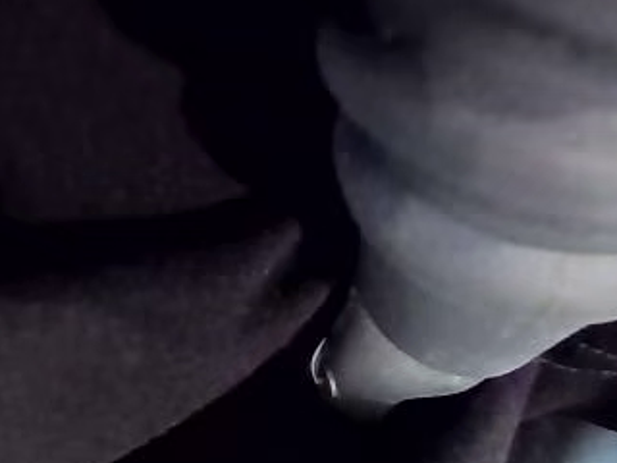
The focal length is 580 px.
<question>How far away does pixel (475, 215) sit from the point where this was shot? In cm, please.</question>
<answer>approximately 6.2 centimetres</answer>
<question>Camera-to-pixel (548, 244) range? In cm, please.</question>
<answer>approximately 6.2 centimetres</answer>
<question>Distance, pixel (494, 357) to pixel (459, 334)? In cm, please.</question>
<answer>approximately 0.6 centimetres</answer>
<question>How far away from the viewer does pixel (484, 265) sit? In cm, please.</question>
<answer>approximately 6.4 centimetres</answer>
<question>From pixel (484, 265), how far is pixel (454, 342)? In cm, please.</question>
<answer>approximately 1.1 centimetres</answer>
